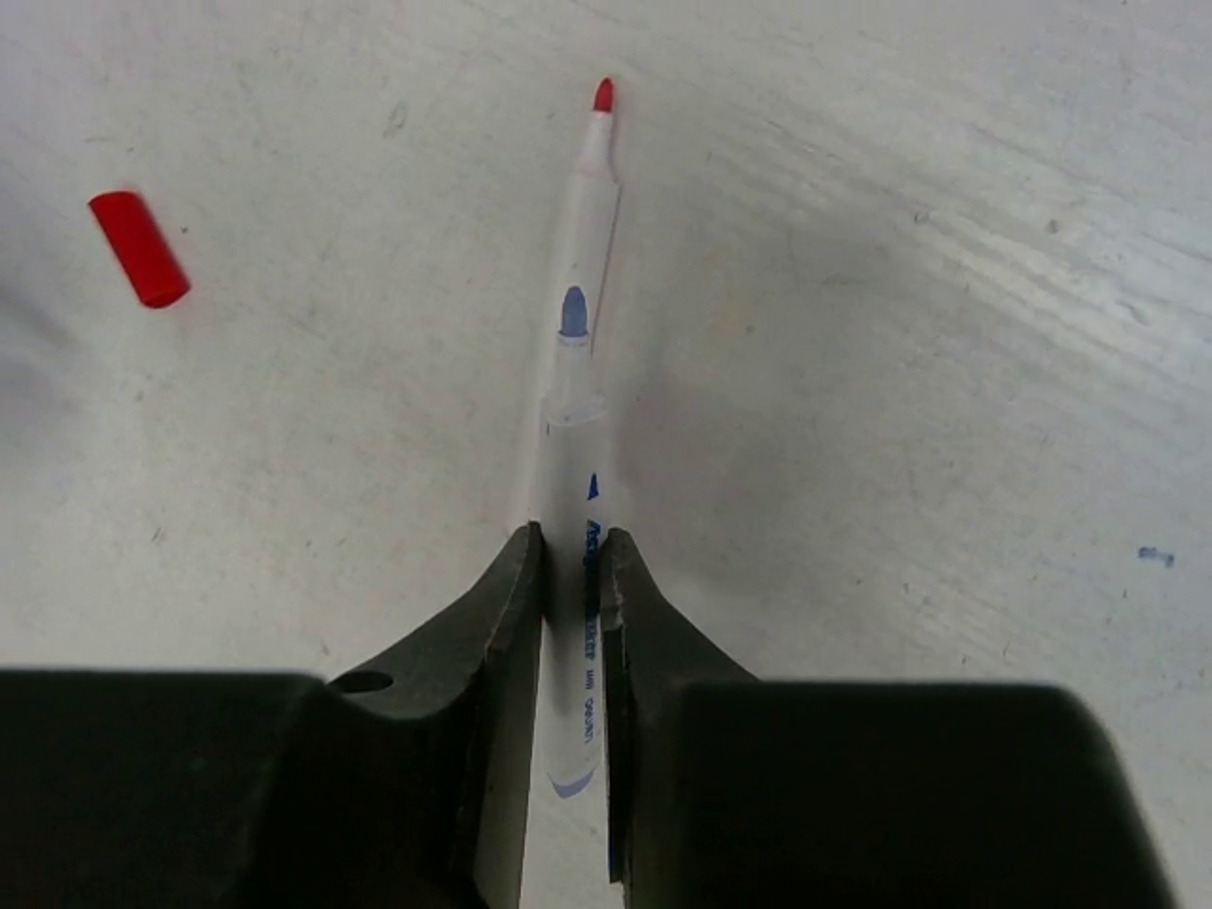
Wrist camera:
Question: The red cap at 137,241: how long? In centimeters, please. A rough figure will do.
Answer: 3 centimeters

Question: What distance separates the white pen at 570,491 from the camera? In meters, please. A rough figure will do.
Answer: 0.14 meters

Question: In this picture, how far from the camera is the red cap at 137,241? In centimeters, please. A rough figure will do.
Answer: 20 centimeters

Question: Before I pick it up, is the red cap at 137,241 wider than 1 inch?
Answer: no

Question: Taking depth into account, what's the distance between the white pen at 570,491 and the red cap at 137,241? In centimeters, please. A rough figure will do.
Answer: 15 centimeters

